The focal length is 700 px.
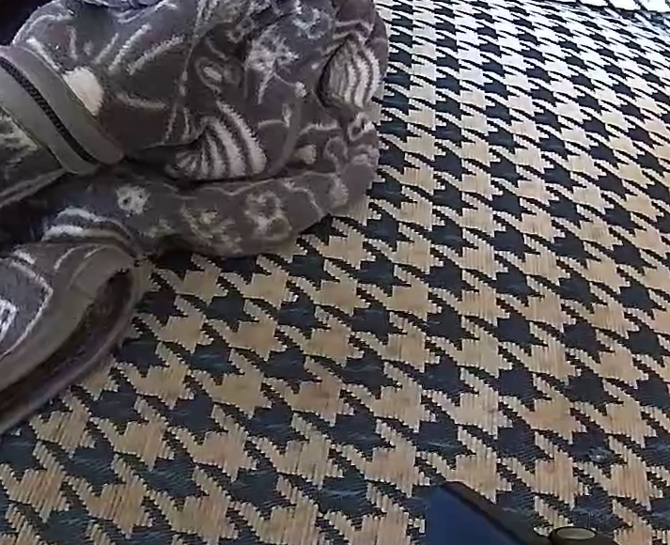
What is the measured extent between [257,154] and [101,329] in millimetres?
83

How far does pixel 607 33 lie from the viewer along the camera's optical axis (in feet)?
1.351

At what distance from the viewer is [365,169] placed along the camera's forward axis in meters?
0.263

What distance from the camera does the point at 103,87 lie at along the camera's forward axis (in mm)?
186

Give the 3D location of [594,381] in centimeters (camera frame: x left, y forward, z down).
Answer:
(-8.7, 22.0, 3.4)

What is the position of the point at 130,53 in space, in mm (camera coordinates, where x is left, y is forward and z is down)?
(57, 191, -65)

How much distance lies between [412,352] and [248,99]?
0.103m

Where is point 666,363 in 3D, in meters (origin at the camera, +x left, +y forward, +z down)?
(-0.118, 0.226, 0.029)

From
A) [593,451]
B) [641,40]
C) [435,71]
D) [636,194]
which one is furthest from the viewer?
[641,40]

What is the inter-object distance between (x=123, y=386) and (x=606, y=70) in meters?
0.314

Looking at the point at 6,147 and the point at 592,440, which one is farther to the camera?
the point at 592,440

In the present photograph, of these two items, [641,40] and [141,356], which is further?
[641,40]

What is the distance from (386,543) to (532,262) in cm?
12.4

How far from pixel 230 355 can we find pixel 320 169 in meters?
0.084

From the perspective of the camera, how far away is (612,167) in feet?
0.994

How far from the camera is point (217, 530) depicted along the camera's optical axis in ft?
0.589

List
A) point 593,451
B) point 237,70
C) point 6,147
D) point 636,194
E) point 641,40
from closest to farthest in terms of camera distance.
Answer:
point 6,147 < point 593,451 < point 237,70 < point 636,194 < point 641,40

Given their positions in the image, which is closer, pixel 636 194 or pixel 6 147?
pixel 6 147

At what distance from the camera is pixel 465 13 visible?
40.5 centimetres

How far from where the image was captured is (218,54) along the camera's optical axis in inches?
9.07

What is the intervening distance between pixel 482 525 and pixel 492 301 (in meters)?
0.144

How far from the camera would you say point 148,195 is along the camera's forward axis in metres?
0.225

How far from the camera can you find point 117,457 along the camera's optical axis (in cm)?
19.3
